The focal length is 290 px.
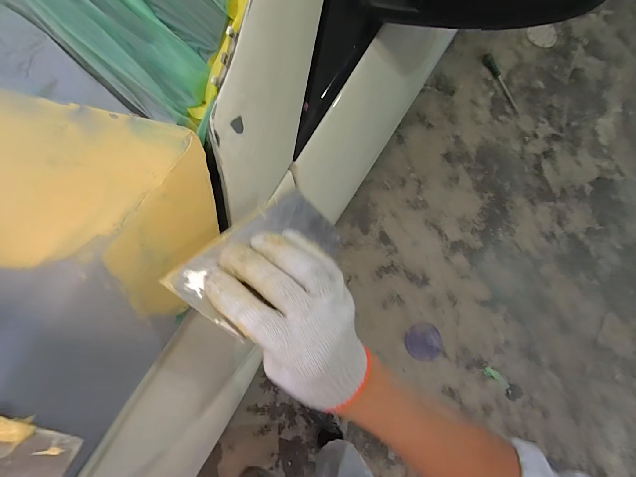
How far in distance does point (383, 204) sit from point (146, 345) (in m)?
1.06

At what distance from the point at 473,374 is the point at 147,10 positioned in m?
1.36

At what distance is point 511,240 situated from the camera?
47.71 inches

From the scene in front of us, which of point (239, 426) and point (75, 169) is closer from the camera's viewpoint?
point (75, 169)

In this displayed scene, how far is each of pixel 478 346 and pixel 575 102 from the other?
116.9cm

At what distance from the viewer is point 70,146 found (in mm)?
227

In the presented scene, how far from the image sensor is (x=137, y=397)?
31.7 centimetres

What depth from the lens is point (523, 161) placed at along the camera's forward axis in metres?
1.28

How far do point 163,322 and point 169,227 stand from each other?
9.2cm

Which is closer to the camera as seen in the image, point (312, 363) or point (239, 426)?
point (312, 363)

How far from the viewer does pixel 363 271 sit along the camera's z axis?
1.14m

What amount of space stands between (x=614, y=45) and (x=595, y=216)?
0.91m

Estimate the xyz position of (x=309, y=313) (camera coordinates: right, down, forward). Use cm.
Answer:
(-0.6, 5.5, 21.3)

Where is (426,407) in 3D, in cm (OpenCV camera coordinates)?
(40.2, 62.6, 107.0)

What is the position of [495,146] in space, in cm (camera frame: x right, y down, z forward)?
(79.3, -41.1, 129.3)

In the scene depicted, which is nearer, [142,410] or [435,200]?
[142,410]

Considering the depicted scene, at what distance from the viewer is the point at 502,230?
1222mm

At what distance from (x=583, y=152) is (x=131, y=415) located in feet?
5.82

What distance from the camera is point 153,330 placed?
26.4 centimetres

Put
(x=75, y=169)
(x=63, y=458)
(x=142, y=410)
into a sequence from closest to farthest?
(x=63, y=458)
(x=75, y=169)
(x=142, y=410)

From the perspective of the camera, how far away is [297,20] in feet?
0.81

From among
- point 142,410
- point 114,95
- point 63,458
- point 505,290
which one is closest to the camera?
point 63,458

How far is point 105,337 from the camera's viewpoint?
0.770 feet
